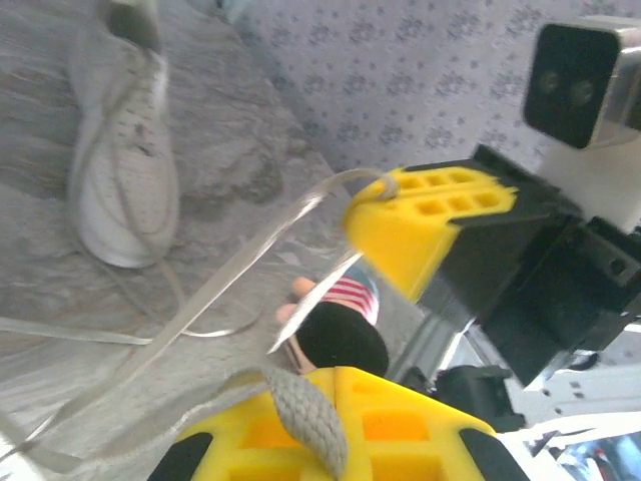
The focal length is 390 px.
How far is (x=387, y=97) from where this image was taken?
0.700m

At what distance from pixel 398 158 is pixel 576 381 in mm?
458

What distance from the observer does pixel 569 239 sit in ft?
0.507

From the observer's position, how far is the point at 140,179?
0.340m

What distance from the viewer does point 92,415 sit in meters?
0.286

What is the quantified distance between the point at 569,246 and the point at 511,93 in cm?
53.9

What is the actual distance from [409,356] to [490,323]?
0.436 metres

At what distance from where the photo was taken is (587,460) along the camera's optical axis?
756 millimetres

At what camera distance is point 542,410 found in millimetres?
380

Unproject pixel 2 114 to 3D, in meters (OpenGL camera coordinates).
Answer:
(-0.291, 0.114, -0.351)

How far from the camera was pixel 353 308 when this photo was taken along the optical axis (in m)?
0.443

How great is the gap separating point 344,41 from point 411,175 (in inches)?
25.11

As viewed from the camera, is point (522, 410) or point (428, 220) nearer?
point (428, 220)

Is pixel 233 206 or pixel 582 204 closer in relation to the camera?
pixel 582 204

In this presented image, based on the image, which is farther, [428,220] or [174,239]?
[174,239]

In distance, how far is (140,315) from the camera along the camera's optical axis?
1.134 ft

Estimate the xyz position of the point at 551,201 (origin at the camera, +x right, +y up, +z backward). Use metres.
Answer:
(0.086, 0.015, -0.149)

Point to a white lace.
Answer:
(306, 426)
